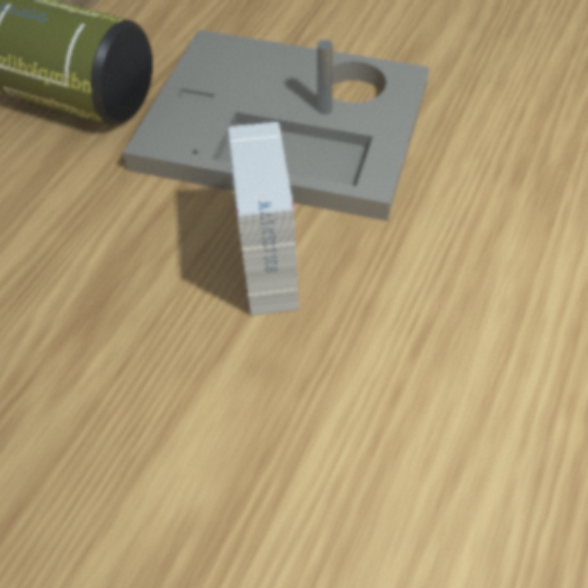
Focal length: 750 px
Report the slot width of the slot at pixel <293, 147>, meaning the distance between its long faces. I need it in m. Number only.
0.050
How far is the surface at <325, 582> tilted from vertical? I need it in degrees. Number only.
90
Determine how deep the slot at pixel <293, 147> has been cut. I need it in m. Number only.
0.010
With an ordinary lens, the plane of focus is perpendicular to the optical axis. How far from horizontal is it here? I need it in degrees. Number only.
37
